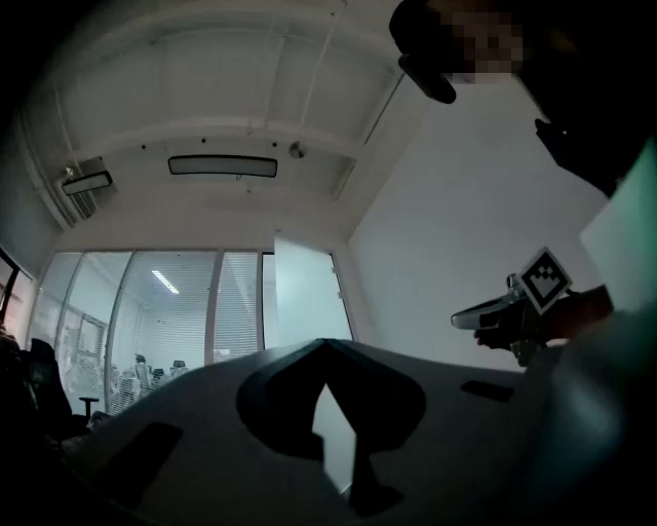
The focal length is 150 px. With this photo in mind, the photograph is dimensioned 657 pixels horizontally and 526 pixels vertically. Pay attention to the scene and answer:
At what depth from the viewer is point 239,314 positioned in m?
1.283

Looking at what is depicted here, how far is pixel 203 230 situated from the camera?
1.593 metres

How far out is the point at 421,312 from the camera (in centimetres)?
107.3

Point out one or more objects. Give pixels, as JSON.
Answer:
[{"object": "glass door", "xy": [304, 292]}]

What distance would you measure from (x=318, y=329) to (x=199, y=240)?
1673mm

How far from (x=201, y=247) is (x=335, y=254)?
5.374 feet

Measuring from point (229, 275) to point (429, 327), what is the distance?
1870mm

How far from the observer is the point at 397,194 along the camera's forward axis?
1335 mm

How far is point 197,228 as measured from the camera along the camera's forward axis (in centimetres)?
157.8

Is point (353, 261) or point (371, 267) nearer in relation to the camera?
point (371, 267)

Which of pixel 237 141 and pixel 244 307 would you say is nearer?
pixel 244 307

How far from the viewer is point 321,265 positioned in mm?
1776

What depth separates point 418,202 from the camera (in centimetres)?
112.3

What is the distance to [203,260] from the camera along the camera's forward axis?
142.3cm

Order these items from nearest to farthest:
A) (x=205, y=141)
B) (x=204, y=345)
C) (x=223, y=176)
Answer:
(x=204, y=345), (x=205, y=141), (x=223, y=176)

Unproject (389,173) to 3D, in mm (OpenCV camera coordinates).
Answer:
(783, -1152, 1751)

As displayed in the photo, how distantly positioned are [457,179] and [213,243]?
235.7cm

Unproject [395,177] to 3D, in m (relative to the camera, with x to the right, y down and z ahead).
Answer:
(0.665, -0.848, 1.350)
